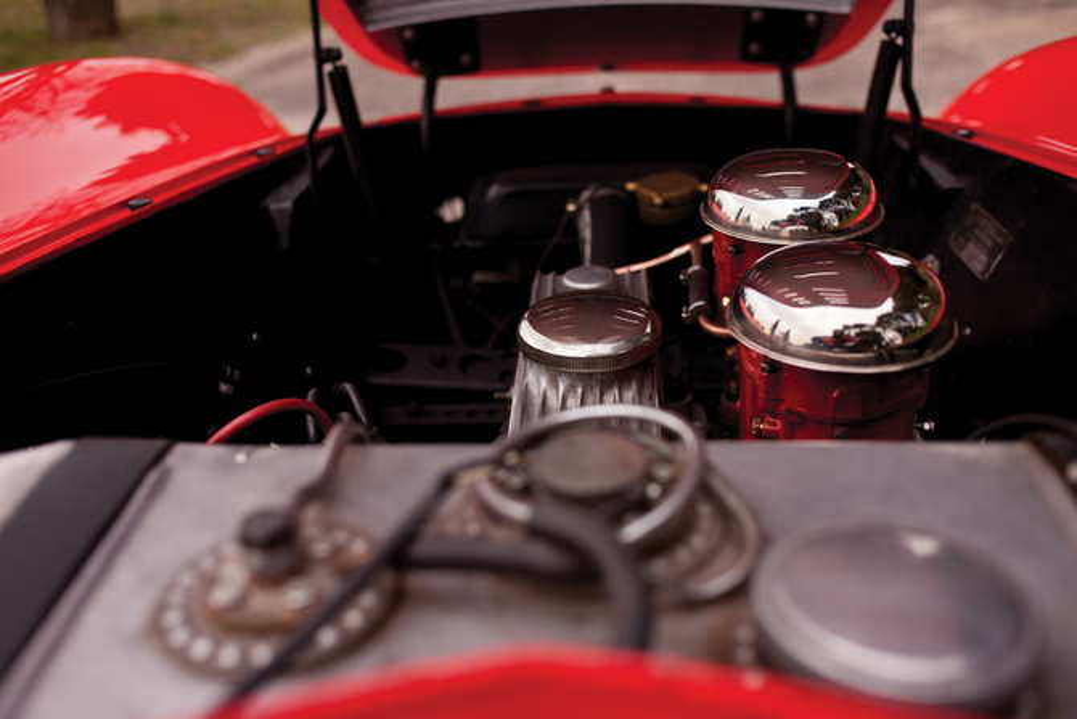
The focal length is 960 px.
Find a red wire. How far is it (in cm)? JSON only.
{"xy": [269, 412], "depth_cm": 58.5}
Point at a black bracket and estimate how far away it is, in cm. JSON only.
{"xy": [780, 36], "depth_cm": 93.2}
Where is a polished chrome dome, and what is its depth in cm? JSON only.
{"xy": [841, 309], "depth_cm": 54.3}
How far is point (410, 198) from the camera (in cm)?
105.6
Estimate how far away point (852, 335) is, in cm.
53.5
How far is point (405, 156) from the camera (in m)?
1.04
